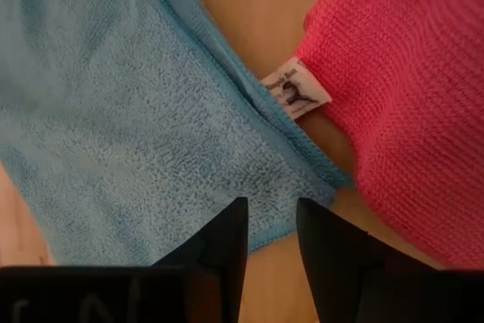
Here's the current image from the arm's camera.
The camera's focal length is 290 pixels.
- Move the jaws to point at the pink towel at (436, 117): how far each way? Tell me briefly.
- I'd say 4.4 cm to the right and 3.9 cm up.
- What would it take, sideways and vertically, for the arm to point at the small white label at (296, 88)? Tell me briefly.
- Jog 0.8 cm to the right and 4.4 cm up.
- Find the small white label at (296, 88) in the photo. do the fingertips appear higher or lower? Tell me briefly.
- The fingertips are lower in the photo.
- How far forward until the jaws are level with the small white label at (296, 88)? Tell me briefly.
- Roughly 2.5 cm ahead of the tips.
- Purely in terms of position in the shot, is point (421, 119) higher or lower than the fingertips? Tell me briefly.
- In the shot, point (421, 119) appears higher than the fingertips.
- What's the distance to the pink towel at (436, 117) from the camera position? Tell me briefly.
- It's 8.3 cm away.
